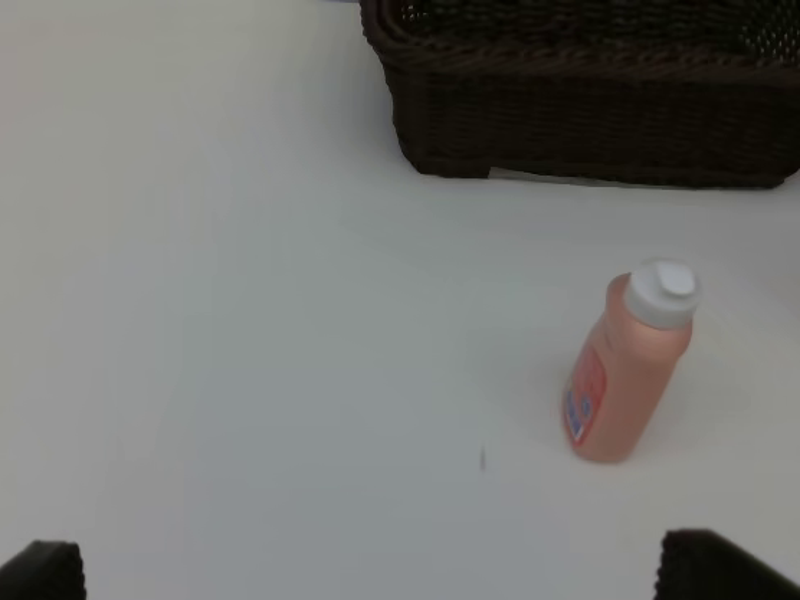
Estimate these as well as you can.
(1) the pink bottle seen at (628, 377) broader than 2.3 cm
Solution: yes
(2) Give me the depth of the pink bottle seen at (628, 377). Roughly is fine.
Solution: approximately 35 cm
